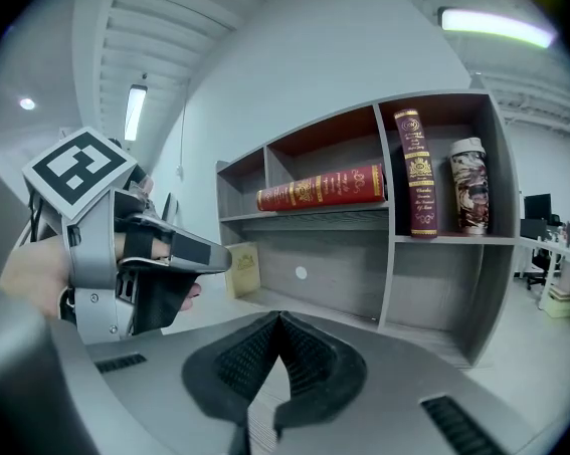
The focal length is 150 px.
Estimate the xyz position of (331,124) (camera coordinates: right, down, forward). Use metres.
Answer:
(0.110, -0.249, 0.320)

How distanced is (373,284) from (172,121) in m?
2.725

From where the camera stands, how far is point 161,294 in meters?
0.103

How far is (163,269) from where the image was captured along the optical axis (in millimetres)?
88

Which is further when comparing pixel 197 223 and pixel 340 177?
pixel 197 223

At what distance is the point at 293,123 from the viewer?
20.07 inches

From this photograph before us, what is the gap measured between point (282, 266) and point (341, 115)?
1.756 ft

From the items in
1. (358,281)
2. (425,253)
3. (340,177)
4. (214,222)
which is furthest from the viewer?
(214,222)

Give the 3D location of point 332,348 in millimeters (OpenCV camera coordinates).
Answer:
(22, 56, 57)

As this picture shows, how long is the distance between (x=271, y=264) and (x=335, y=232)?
0.318 meters

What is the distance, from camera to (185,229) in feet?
4.238

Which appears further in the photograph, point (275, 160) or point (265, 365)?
point (275, 160)

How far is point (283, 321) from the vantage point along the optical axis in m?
0.094

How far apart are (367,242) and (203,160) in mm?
1120

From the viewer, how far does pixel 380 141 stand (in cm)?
34.2

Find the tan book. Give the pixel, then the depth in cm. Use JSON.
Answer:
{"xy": [243, 270], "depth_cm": 62.3}

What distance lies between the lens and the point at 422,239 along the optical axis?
0.202m

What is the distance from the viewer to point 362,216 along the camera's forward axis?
38.1cm
